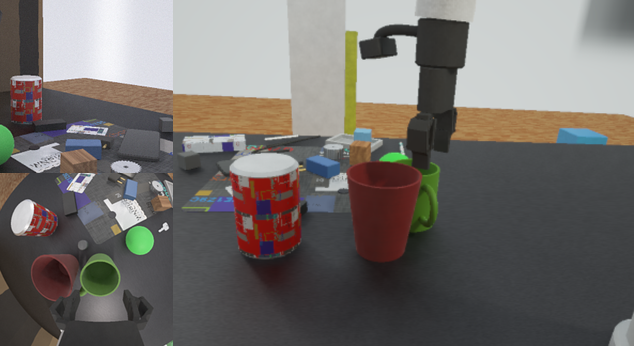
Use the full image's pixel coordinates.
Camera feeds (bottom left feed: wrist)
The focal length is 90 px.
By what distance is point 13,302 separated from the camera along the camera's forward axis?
0.308 meters

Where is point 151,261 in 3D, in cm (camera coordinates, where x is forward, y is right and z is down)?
(20.3, 18.7, 0.4)

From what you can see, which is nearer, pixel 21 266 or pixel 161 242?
pixel 161 242

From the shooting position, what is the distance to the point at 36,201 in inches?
8.78

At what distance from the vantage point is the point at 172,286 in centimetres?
20.1

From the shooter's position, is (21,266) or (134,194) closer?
(134,194)

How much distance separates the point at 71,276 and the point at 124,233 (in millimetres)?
168

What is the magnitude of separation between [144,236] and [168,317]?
1.505 ft

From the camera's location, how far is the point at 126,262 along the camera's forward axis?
0.216 metres

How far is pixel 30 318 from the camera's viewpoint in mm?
334

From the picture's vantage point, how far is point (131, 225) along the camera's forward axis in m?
0.195

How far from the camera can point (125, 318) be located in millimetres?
253

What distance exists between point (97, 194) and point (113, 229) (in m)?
0.112

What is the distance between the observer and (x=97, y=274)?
9.09 inches

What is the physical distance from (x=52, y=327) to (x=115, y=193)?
0.598 meters

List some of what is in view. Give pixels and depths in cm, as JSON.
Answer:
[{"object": "cylinder", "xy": [83, 245], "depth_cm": 20.4}, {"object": "mug", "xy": [99, 276], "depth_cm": 23.1}, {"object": "ball", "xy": [139, 240], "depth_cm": 14.3}, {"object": "coin", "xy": [112, 214], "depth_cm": 19.7}, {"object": "cup", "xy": [54, 274], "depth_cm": 21.7}, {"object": "key", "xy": [164, 227], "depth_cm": 17.2}]

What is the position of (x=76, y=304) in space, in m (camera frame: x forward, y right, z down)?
(0.118, -0.017, 0.066)

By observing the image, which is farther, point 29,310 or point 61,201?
point 29,310
